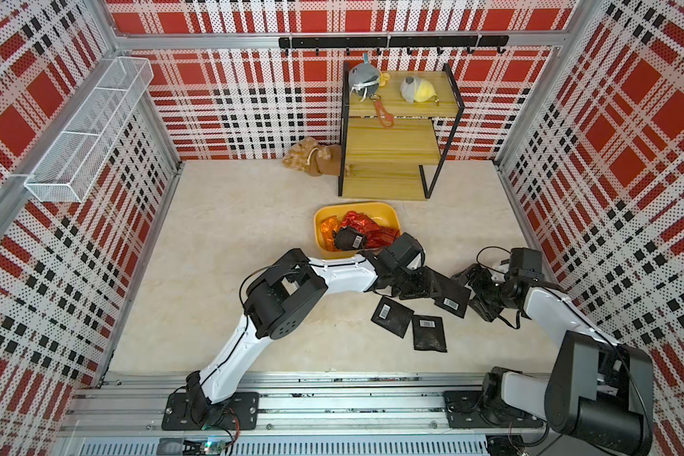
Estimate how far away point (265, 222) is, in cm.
108.0
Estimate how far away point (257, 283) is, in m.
0.586
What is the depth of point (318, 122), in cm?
118.2
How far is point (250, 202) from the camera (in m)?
1.133
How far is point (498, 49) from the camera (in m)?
0.906
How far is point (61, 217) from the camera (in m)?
0.748
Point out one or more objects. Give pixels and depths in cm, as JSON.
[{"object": "wooden shelf rack black frame", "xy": [395, 125], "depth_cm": 84.7}, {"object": "black hook rail", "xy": [287, 41], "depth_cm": 89.8}, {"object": "brown plush toy", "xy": [317, 159], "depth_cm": 111.1}, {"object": "grey plush toy", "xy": [364, 78], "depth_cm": 86.7}, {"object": "orange red strap", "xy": [388, 120], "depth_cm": 86.1}, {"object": "yellow white plush toy", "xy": [414, 89], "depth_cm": 86.6}]
